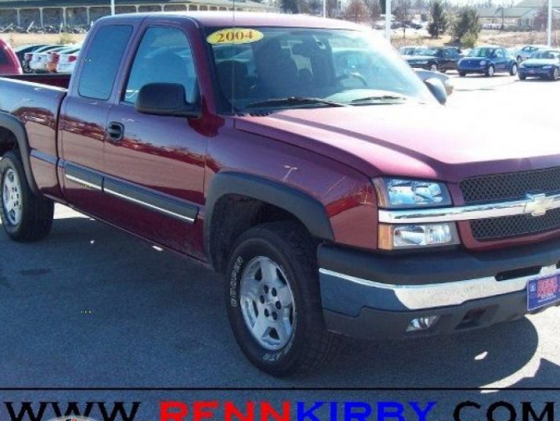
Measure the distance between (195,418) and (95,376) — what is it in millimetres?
787

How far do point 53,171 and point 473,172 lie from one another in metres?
3.98

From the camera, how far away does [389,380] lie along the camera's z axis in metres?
4.56

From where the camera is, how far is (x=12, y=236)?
766 cm

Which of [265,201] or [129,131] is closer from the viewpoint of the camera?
[265,201]

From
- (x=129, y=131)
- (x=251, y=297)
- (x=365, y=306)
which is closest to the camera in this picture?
(x=365, y=306)

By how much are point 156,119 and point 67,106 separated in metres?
1.46

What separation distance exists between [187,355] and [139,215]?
1191 millimetres

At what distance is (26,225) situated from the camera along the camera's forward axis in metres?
7.47

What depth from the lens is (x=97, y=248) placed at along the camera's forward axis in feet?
24.4

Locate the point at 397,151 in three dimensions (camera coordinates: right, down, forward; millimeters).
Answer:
(598, -301, 4172)

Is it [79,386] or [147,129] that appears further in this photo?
[147,129]

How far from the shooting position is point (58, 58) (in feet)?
96.6

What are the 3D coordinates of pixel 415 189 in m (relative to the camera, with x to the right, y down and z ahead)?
(0.65, -0.10, 3.94)

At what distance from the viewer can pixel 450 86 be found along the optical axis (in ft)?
30.4

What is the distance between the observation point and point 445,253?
3986mm

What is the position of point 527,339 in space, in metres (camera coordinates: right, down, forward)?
(1.56, 0.81, 5.12)

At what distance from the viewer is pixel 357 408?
4.22 meters

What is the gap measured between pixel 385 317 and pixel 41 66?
2985cm

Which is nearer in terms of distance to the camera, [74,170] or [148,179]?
[148,179]

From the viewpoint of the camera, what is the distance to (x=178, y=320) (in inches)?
218

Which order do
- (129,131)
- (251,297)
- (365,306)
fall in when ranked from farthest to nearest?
1. (129,131)
2. (251,297)
3. (365,306)

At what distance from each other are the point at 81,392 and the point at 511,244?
7.82 feet
